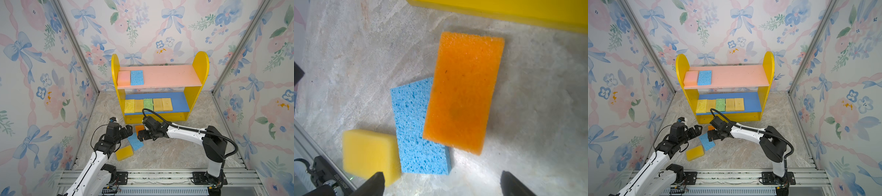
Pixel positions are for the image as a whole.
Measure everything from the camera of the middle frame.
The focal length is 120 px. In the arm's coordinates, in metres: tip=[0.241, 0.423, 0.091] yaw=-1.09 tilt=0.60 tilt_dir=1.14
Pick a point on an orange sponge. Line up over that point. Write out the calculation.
Orange sponge: at (462, 91)
Where the gripper would land: (463, 148)
Gap right in the image ≈ 0.006 m
Gap up in the image ≈ 0.067 m
Image right, in the arm's axes = (cos(yaw), sin(yaw)) = (cos(-1.09), sin(-1.09)) = (0.462, -0.887)
Image up, in the arm's axes = (-sin(yaw), cos(yaw)) = (0.887, 0.462)
Move = gap right × image right + gap up × image up = 0.006 × (0.462, -0.887) + 0.067 × (0.887, 0.462) = (0.062, 0.026) m
New position = tip + move = (0.241, 0.423) + (0.062, 0.026) = (0.303, 0.449) m
Length of the move = √(0.062² + 0.026²) = 0.067 m
Already lined up (within 0.02 m)? 0.067 ≥ 0.02, so no
